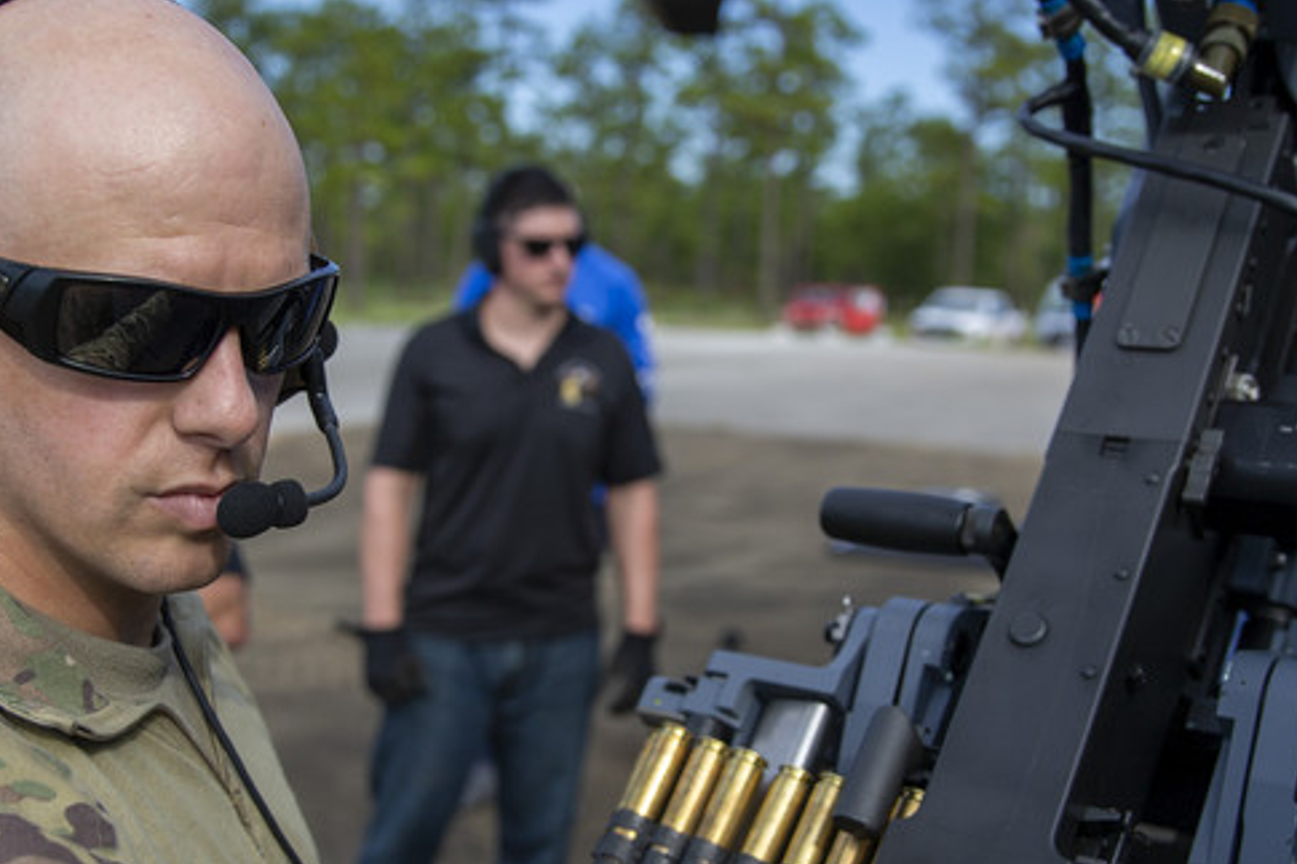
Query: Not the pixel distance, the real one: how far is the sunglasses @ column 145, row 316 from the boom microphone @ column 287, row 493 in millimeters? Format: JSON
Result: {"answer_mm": 99}
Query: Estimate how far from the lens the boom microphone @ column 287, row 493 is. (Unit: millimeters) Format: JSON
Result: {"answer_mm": 791}
